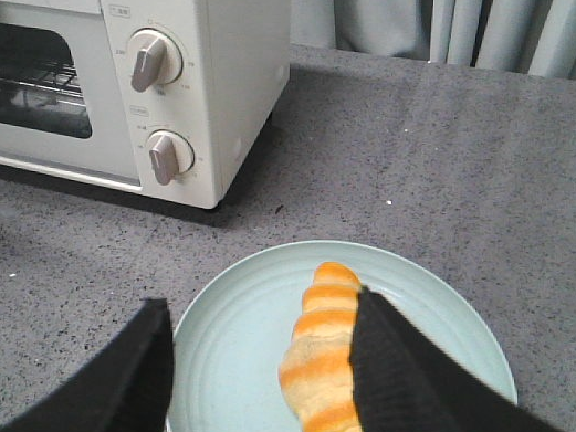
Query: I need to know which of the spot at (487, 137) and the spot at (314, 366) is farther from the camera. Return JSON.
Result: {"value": "spot at (487, 137)"}
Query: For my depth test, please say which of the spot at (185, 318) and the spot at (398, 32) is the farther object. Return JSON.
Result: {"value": "spot at (398, 32)"}
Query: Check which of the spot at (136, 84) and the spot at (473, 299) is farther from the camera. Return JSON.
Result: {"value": "spot at (473, 299)"}
